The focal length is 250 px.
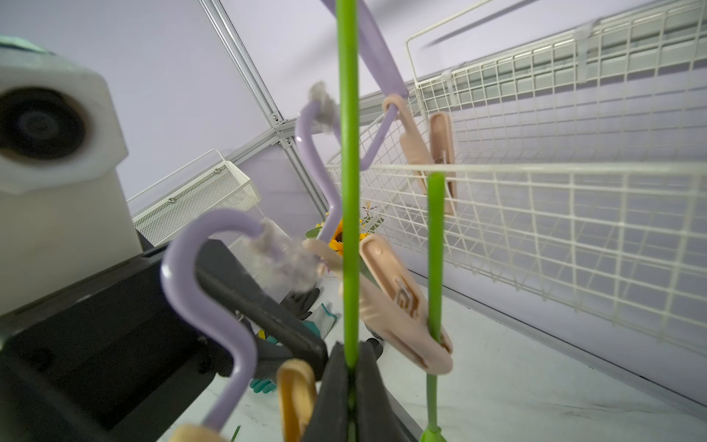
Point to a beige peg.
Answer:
(402, 302)

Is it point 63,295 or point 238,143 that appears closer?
point 63,295

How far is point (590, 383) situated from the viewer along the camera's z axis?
0.328 metres

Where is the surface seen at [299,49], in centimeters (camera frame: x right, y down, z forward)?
(-8.8, -27.5, 43.9)

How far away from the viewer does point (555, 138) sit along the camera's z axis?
0.238 metres

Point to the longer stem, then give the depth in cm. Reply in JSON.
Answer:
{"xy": [348, 172], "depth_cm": 6.2}

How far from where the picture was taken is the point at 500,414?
34.4cm

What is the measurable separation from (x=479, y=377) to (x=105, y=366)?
1.492 ft

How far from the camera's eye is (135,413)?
0.100 m

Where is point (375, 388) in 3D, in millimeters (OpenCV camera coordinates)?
(7, 46, 71)

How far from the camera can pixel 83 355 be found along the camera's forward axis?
0.279 ft

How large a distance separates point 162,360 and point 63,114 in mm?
99

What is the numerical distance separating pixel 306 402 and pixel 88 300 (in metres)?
0.083

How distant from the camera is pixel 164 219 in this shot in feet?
1.791

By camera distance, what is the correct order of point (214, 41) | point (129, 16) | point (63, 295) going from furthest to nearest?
1. point (214, 41)
2. point (129, 16)
3. point (63, 295)

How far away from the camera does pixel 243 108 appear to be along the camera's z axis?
0.622 metres

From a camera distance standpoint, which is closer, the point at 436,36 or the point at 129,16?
the point at 436,36

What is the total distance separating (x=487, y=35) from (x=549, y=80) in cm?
7.0

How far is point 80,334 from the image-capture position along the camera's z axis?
8.4 cm
